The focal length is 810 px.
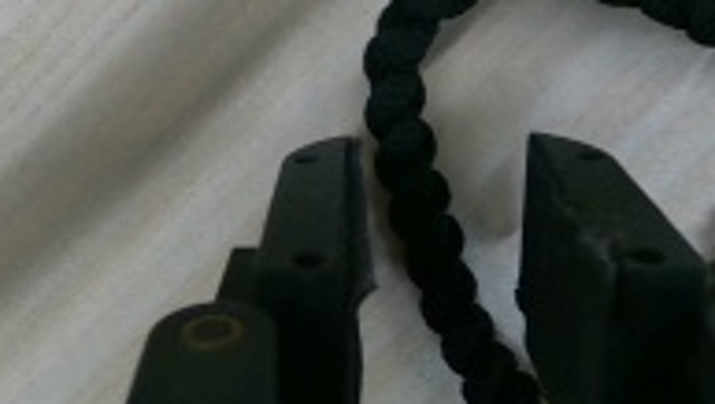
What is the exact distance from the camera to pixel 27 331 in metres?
0.124

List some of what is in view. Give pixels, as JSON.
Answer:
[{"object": "bracelet", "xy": [435, 239]}]

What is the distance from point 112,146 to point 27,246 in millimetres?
20

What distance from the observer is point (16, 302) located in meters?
0.123

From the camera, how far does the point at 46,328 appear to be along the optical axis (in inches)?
4.89

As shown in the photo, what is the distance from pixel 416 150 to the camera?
0.379ft

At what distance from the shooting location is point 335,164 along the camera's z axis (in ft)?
0.296

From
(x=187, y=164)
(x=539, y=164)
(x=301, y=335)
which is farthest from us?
(x=187, y=164)

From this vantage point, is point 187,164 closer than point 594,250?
No

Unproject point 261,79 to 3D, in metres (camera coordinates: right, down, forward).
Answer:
(-0.014, -0.018, 0.115)

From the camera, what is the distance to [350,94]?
0.381ft

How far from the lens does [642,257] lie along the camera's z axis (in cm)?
7.4

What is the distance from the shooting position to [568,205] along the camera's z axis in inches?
3.27

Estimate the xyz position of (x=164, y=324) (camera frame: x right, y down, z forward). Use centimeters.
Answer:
(-1.7, 1.0, 7.1)

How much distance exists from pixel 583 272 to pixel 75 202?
0.076m

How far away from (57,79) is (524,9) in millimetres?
67

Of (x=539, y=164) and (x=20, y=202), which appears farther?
(x=20, y=202)

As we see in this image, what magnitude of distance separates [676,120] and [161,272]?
3.16 inches
